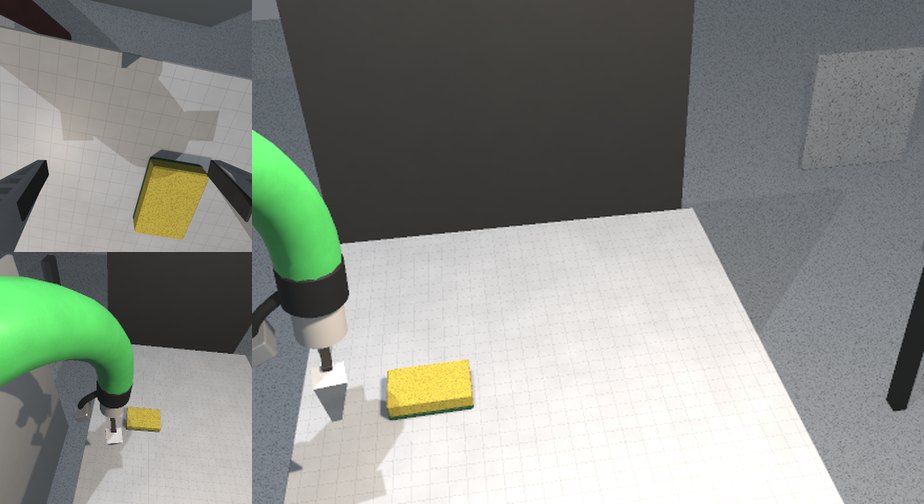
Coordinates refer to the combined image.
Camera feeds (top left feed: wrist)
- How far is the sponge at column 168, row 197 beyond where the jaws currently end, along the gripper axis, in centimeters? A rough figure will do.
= 8
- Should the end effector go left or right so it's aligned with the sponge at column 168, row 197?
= right
